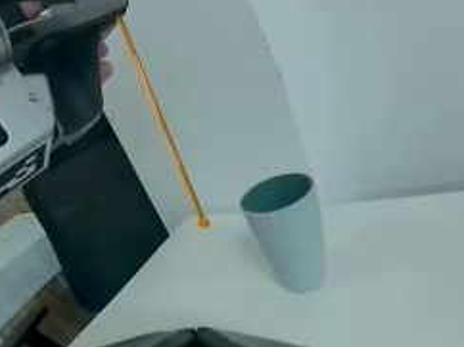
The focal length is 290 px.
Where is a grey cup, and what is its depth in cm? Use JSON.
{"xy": [277, 231], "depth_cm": 27.2}
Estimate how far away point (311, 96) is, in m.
0.408
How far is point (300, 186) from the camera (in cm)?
30.4
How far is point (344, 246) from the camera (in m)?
0.343
